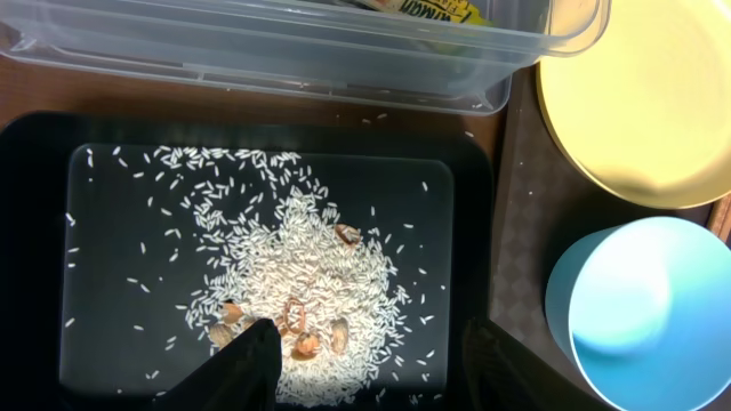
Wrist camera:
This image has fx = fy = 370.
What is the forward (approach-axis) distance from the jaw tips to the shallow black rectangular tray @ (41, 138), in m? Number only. 0.130
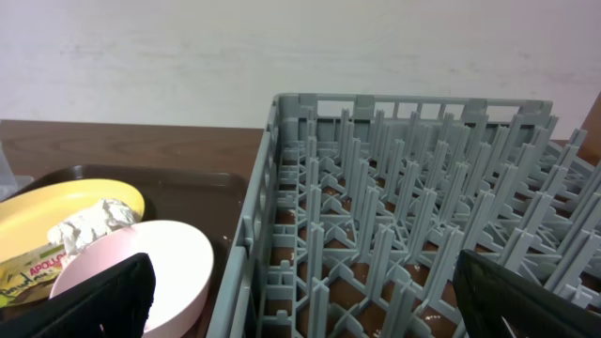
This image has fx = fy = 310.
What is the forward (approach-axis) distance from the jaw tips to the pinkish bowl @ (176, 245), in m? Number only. 0.159
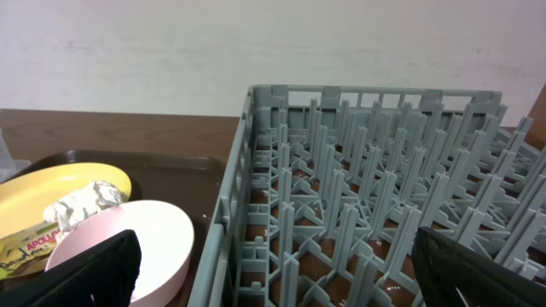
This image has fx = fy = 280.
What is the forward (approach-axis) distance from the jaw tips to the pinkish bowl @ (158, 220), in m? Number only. 0.162
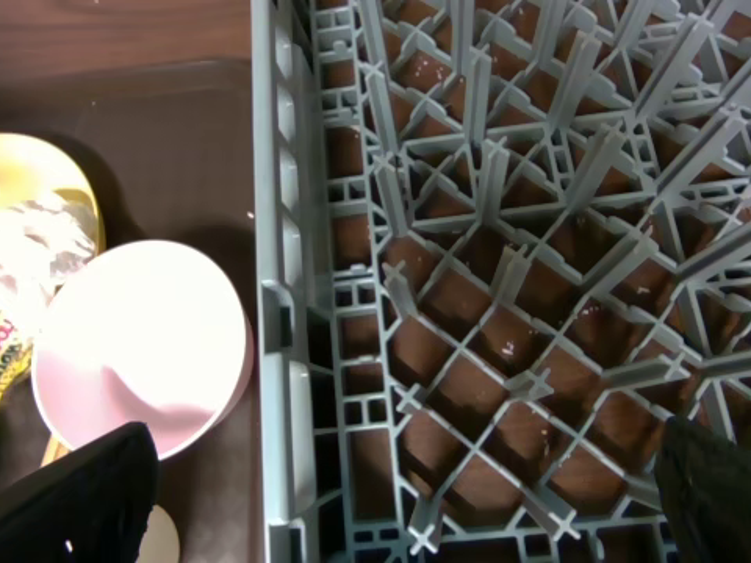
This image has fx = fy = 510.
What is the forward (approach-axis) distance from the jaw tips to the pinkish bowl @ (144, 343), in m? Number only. 0.188
